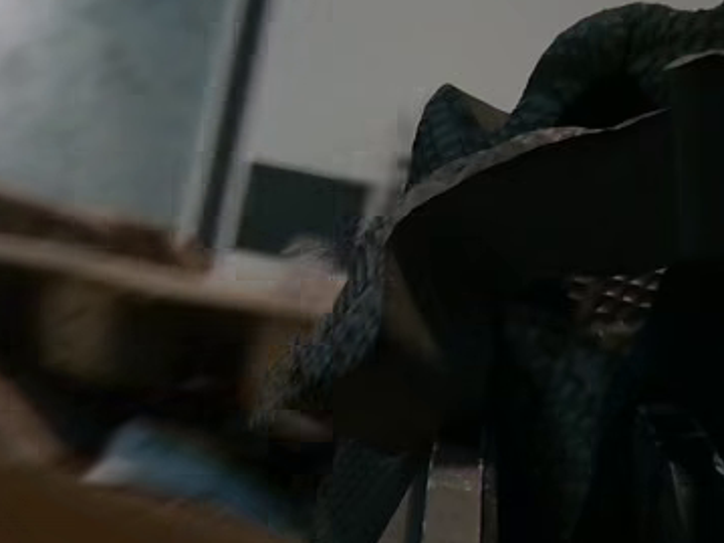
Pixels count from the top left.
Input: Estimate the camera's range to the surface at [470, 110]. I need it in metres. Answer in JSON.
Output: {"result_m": 0.13}
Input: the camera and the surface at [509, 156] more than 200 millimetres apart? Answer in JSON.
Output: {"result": false}
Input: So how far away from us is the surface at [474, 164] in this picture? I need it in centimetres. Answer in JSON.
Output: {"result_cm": 9}
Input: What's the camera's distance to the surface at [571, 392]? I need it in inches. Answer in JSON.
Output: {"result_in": 4}
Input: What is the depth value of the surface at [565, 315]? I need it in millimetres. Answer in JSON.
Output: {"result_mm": 98}
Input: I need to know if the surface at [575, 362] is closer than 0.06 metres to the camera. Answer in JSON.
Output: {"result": false}
